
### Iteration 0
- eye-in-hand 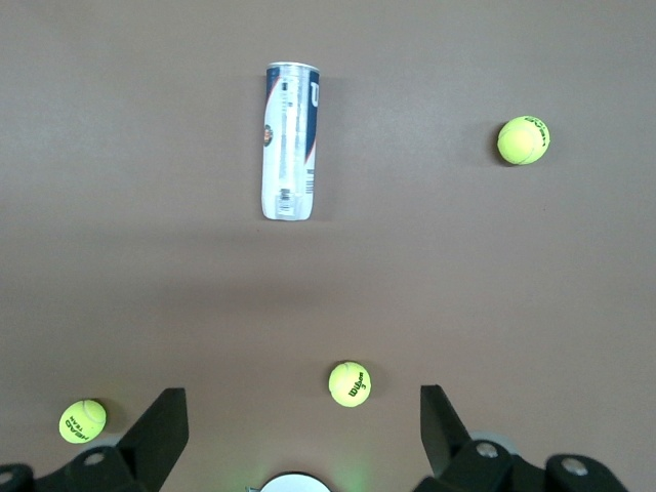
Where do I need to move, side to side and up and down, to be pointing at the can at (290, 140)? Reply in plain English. Lining the jaws up with the can at (290, 140) requires a translation of 0.040 metres to the left and 0.161 metres up.

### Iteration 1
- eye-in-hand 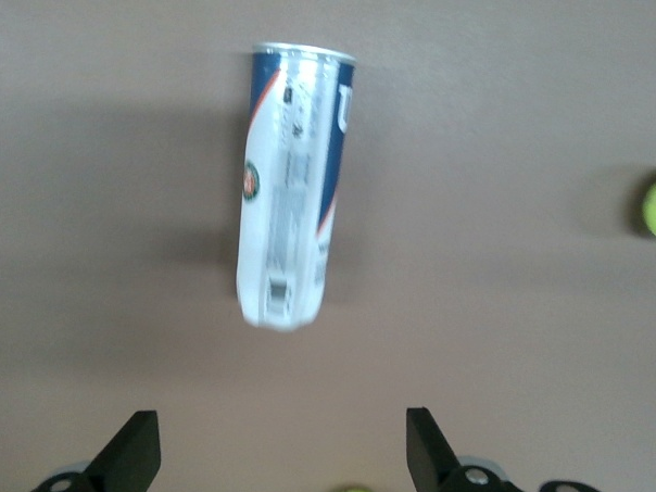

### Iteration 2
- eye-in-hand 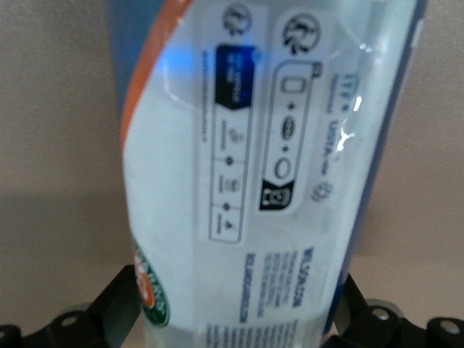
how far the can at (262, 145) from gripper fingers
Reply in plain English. Measured at the fingertips, my distance to the can at (262, 145) is 0.112 metres.
